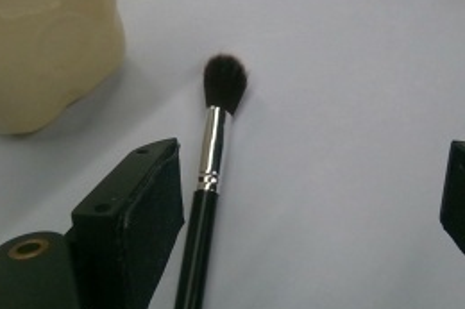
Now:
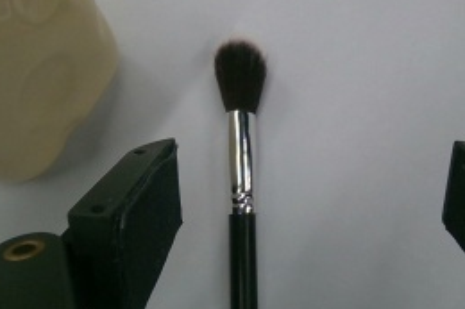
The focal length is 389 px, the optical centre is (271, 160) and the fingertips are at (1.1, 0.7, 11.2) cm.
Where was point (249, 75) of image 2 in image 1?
[231, 84]
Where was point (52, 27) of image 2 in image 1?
out of view
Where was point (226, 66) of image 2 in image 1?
[213, 74]
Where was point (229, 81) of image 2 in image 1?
[214, 83]
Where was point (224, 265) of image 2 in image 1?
[180, 239]
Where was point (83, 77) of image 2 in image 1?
[91, 51]
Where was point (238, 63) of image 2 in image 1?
[224, 72]
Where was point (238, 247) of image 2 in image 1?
[196, 220]
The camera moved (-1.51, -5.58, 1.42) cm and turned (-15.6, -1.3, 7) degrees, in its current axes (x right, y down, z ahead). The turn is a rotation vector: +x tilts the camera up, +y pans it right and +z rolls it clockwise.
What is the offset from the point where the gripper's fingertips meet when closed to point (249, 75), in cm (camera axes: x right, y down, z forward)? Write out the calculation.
Same point in image 1: (231, 84)
Lens distortion: small
With the camera's turn undone = (231, 84) rotated by (15.6, 1.3, -7) degrees = (220, -29)
Disparity in y = -29 - 75 = -104 px
Pixels from centre = -29 - 160 = -189 px
Depth = (focal length · move down - pixels from centre · move ahead) / disparity = (389 · (-5.58) - (-189) · 1.42) / (-104) = (-2170.62 - (-268.38)) / (-104) = -1902.24 / (-104) = 18.3 cm
Right of the camera = (x - centre x) · depth / focal length = (249 - 271) · 18.3 / 389 = -1.0 cm
Down from the camera = (y - centre y) · depth / focal length = (75 - 160) · 18.3 / 389 = -4.0 cm
Offset = (right, down, depth) - fingertips = (-1.0, -4.0, 18.3) - (1.1, 0.7, 11.2) = (-2.1, -4.7, 7.1) cm
Between the fingers? no
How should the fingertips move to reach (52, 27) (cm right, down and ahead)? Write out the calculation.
Same point in image 1: out of view, so can't triangulate
Estimated depth ≈ 12.0 cm
Right of the camera = (x - centre x) · depth / focal length = (52 - 271) · 12.0 / 389 = -6.8 cm
Down from the camera = (y - centre y) · depth / focal length = (27 - 160) · 12.0 / 389 = -4.1 cm
Offset = (right, down, depth) - fingertips = (-6.8, -4.1, 12.0) - (1.1, 0.7, 11.2) = (-7.9, -4.8, 0.8) cm
Between the fingers? no
